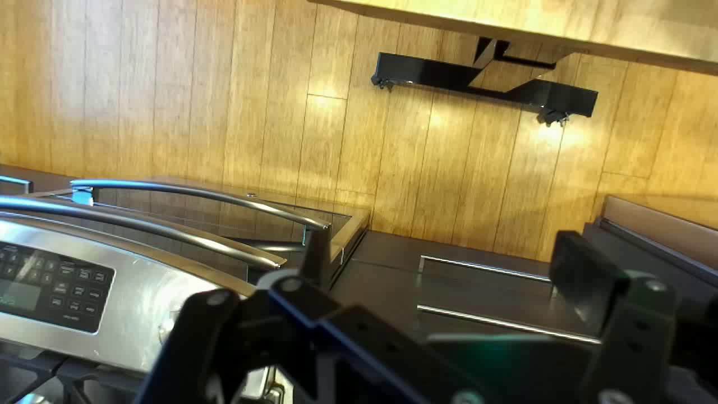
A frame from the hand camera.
Between the spot at pixel x=511, y=216 and the spot at pixel x=124, y=212, the lens is nearest to the spot at pixel x=124, y=212.
In the real scene, the spot at pixel x=680, y=207 and the spot at pixel x=403, y=372 are separated by one hundred fifty-eight centimetres, point to point.
Looking through the camera, the spot at pixel x=478, y=354 is about nine centimetres away.
Looking at the spot at pixel x=403, y=372 and the spot at pixel x=680, y=207, what sits nearer the lens is the spot at pixel x=403, y=372.
